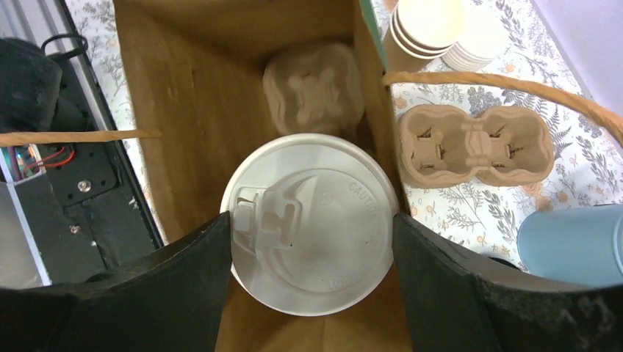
- gripper to the cup at (569,240): go left or go right?
= right
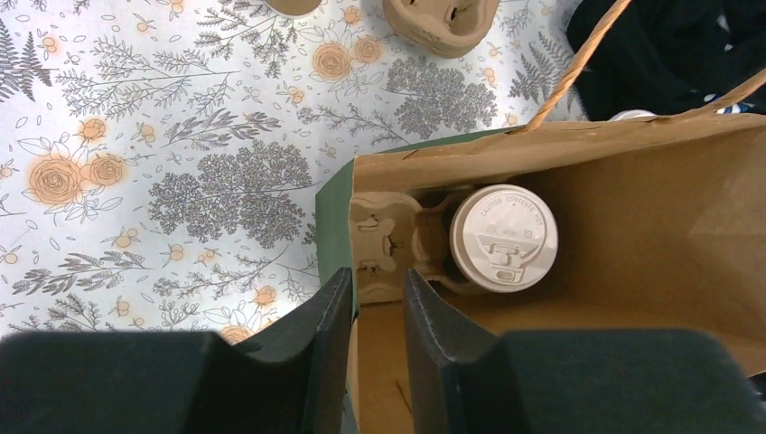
- gripper to the bag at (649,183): go left or go right?
= right
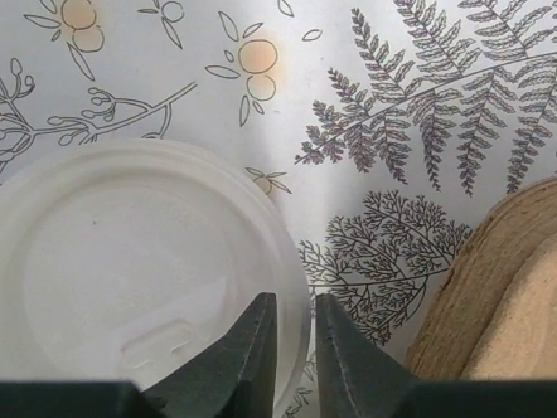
- gripper to the white lid: go left or go right?
= left
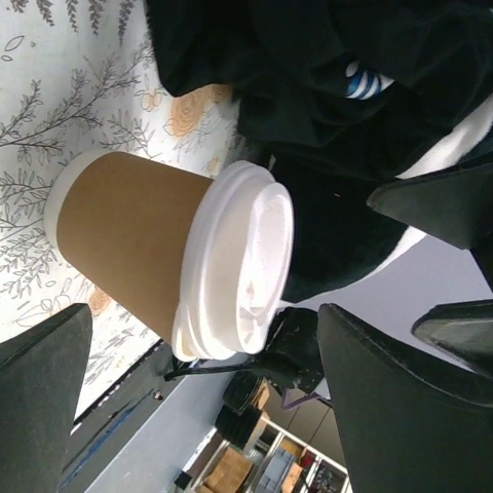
- gripper to the cup: go left or go right?
= left
